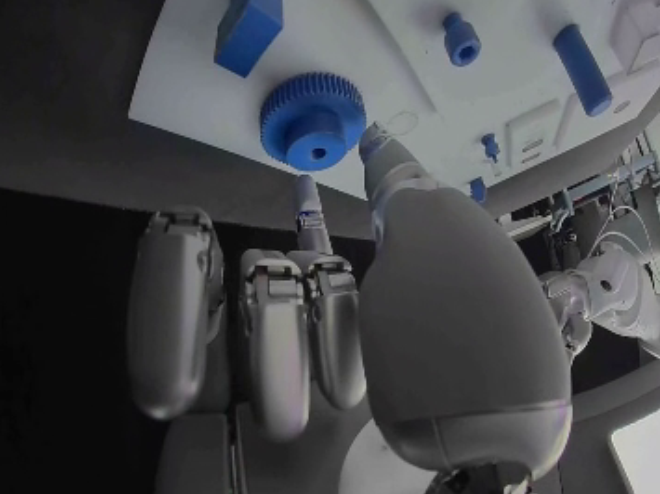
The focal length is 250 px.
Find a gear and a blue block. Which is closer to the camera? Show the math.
Gear: at (313, 117), depth ≈ 11.7 cm
Blue block: at (250, 17), depth ≈ 5.5 cm
Depths: 5.5 < 11.7
Closer to the camera: blue block
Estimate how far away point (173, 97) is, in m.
0.092
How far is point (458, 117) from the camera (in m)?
0.173
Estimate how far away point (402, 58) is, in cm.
11.5
